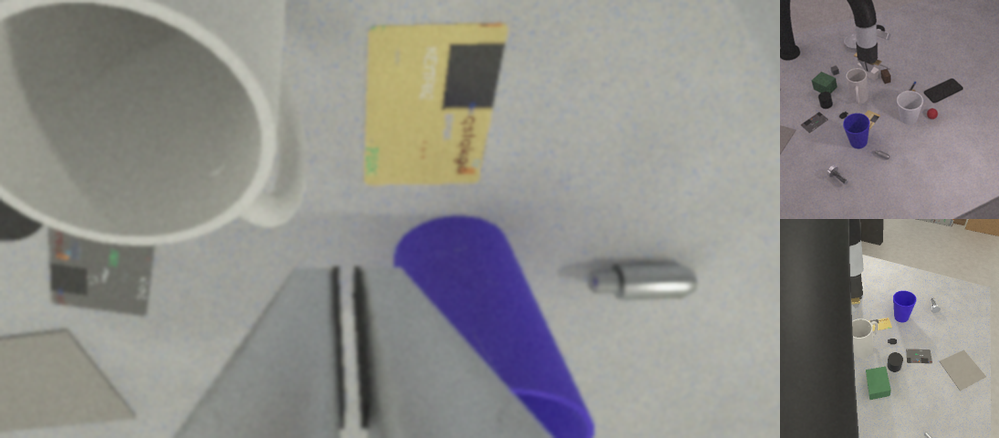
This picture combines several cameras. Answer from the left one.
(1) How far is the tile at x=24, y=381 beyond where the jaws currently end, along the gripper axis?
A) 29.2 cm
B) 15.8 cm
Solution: B
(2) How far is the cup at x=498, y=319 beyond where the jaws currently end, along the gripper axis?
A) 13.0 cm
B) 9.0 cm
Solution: B
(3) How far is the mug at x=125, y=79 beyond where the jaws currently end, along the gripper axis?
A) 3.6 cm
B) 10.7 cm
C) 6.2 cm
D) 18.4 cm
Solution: B
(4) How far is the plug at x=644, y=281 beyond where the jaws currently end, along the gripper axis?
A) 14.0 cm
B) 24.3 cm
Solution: A
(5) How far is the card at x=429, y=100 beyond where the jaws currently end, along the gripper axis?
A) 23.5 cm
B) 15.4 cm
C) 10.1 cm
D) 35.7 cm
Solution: B
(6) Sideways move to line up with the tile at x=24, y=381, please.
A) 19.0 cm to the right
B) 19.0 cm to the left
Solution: B
